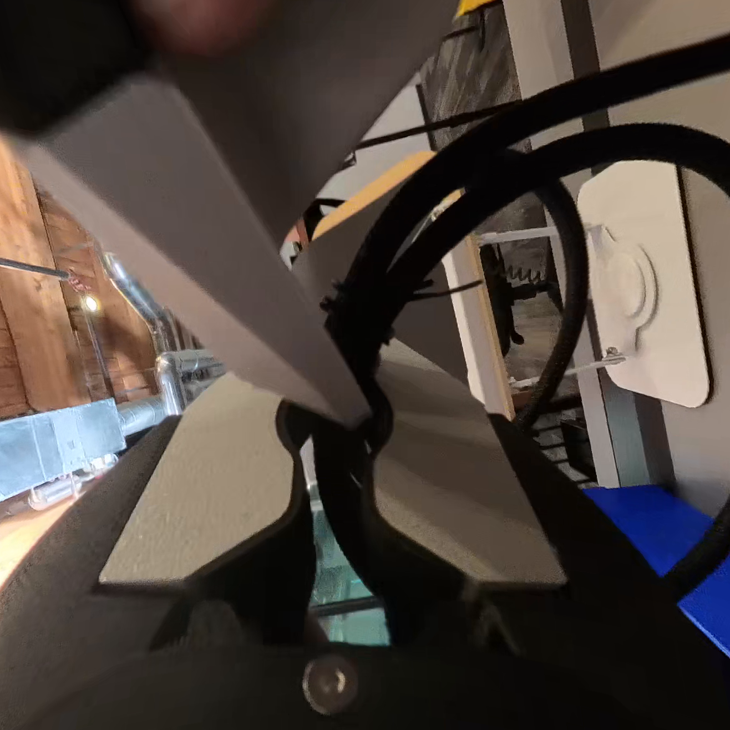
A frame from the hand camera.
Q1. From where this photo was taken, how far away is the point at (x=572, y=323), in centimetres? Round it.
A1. approx. 14 cm

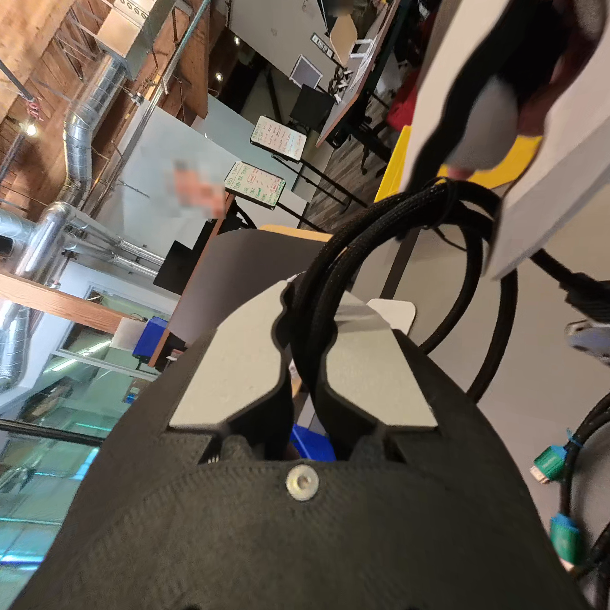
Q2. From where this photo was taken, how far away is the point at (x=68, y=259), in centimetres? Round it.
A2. approx. 324 cm

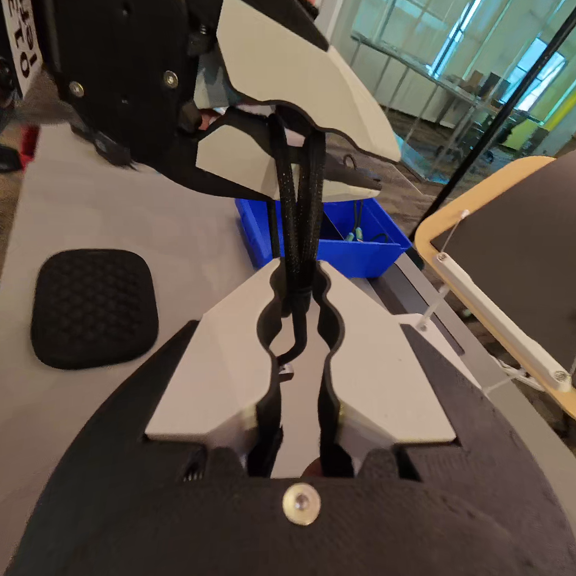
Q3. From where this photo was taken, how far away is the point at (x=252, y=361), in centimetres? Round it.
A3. approx. 8 cm

